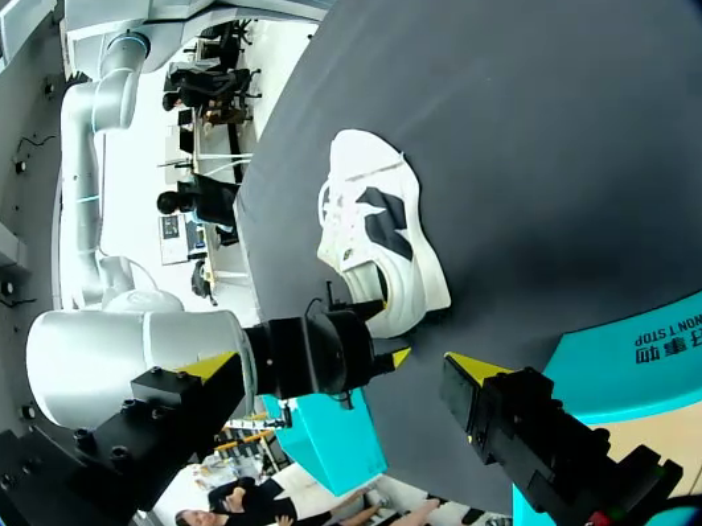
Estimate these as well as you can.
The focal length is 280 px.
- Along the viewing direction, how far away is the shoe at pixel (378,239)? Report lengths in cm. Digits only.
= 30.9
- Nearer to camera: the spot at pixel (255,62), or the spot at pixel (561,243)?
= spot at pixel (561,243)
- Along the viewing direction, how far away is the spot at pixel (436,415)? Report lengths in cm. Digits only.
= 37.4
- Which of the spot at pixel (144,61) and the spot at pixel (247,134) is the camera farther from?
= spot at pixel (247,134)
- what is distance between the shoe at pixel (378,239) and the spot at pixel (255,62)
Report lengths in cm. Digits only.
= 378.6
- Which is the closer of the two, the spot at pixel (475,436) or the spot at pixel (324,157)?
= spot at pixel (475,436)
